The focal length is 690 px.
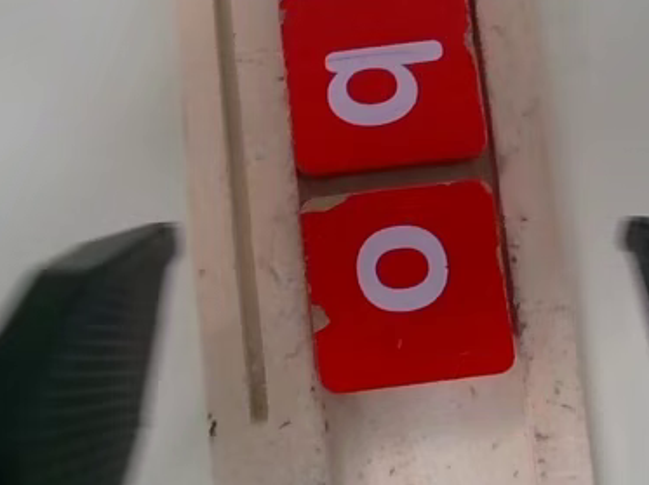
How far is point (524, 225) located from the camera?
0.373ft

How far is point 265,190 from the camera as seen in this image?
11.6 centimetres

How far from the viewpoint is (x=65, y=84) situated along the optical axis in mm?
138

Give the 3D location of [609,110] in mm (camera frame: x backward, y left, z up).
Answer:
(-125, -54, 25)

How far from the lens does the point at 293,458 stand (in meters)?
0.113

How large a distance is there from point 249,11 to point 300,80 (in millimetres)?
19

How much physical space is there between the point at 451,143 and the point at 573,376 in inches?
1.74

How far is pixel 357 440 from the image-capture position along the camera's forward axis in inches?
4.60

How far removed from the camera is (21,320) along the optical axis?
7.2cm

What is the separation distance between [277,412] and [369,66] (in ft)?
0.189

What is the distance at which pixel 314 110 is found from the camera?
0.358 feet

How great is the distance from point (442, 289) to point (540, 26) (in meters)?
0.056

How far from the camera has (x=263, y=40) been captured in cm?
11.8

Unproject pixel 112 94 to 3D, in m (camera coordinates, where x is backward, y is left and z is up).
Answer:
(-0.136, 0.042, 0.029)

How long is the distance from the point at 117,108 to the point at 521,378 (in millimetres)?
91

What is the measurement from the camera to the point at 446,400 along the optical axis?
0.381 ft

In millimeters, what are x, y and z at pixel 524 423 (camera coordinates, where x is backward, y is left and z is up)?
(-114, -33, -30)

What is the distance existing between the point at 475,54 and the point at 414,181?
0.025 m
